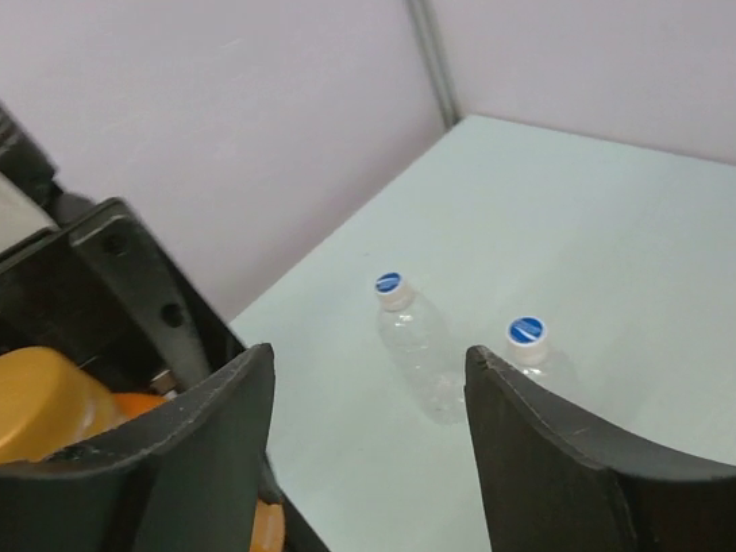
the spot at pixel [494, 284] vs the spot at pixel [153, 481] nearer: the spot at pixel [153, 481]
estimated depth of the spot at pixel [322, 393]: 69 cm
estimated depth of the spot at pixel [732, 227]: 63 cm
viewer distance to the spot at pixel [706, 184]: 69 cm
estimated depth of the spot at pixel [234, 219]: 87 cm
